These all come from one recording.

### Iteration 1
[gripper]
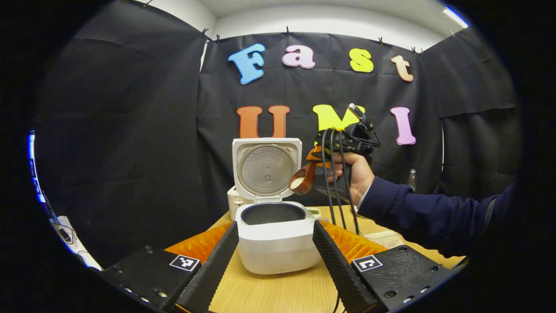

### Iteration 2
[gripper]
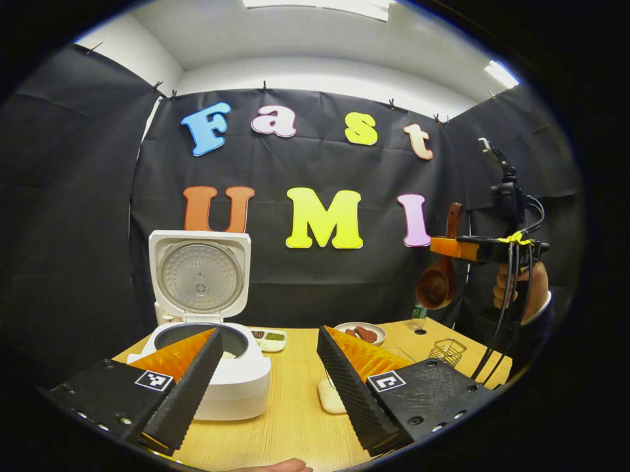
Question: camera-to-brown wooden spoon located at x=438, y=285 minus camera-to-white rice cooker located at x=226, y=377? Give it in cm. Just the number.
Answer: 13.6

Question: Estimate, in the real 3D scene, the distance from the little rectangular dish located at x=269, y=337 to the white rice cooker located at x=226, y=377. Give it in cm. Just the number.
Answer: 47.3

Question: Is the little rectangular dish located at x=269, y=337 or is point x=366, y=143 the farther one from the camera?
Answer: point x=366, y=143

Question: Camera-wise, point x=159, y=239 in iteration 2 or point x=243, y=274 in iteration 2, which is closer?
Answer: point x=159, y=239 in iteration 2

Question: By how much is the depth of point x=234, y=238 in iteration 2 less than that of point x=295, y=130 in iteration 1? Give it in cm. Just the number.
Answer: 55.0

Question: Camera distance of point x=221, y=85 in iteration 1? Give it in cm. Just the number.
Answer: 95.7

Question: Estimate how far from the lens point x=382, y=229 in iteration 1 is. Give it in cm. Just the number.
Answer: 51.9

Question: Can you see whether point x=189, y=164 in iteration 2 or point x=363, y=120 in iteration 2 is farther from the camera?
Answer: point x=363, y=120 in iteration 2

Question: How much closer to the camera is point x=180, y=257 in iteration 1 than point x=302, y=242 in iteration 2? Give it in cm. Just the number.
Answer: 84.3

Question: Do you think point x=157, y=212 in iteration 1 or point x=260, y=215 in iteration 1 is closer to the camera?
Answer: point x=260, y=215 in iteration 1

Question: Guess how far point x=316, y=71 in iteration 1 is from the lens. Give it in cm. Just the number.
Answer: 94.6

